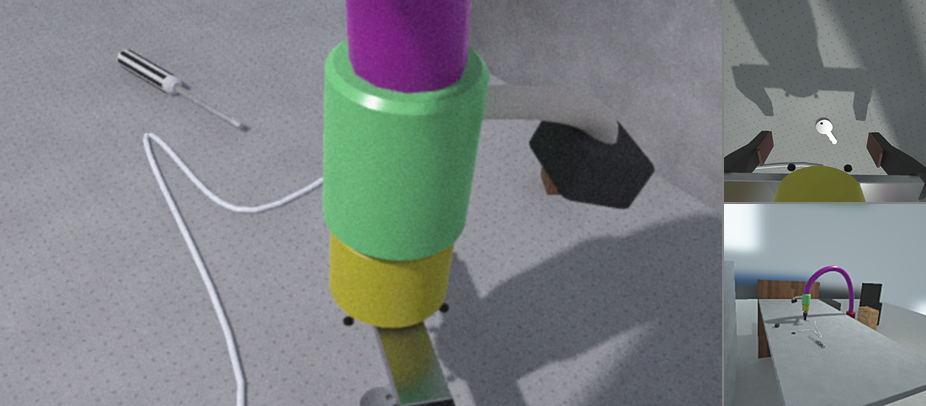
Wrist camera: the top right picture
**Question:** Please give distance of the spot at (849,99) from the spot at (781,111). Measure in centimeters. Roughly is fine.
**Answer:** roughly 9 centimeters

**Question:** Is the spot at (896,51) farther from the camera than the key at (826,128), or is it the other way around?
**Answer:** That's the key at (826,128).

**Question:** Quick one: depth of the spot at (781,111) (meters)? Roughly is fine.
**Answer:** That's 0.15 meters.

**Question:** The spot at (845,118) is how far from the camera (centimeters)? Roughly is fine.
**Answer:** 15 centimeters.

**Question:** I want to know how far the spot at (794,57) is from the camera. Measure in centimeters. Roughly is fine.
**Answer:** About 13 centimeters.

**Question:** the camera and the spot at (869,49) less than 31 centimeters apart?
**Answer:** Yes.

